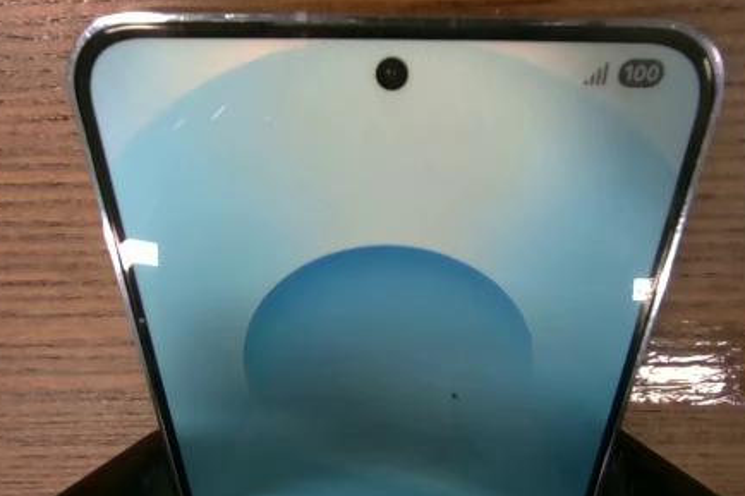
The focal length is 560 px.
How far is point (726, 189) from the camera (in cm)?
8.2
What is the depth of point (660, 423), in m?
0.10
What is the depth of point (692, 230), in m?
0.09
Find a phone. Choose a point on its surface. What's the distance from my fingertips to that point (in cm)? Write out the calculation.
Where the fingertips would meet: pixel (381, 459), depth ≈ 9.5 cm
Phone: pixel (395, 184), depth ≈ 7.5 cm
Ahead = object depth - fingertip depth = 7.5 - 9.5 = -2.0 cm
Right of the fingertips ≈ 0.2 cm
Down from the fingertips ≈ -4.4 cm
Total distance = √(ahead² + right² + down²) = √((-2.0)² + 0.2² + (-4.4)²) = 4.8 cm
